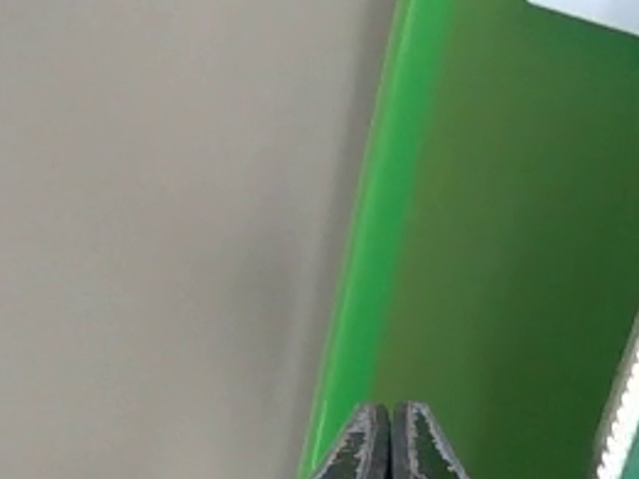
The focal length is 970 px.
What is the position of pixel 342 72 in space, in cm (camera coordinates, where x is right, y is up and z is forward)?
(0.5, 3.5, 20.7)

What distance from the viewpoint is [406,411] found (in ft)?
0.438

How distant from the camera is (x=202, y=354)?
20.1 centimetres

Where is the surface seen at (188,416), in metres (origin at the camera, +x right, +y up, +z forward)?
(-0.027, -0.037, 0.200)

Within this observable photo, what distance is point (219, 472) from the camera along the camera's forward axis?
0.660 ft

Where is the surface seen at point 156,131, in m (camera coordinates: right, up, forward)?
(-0.033, 0.022, 0.201)

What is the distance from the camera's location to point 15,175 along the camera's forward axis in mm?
196

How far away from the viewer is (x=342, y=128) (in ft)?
0.680

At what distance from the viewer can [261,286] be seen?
204 millimetres

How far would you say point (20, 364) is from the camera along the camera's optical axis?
195mm

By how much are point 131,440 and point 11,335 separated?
3.2cm

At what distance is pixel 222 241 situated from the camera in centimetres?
20.3

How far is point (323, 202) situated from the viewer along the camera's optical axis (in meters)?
0.206

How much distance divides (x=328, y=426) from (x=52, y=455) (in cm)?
5.5

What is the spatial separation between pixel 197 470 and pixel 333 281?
0.048 meters
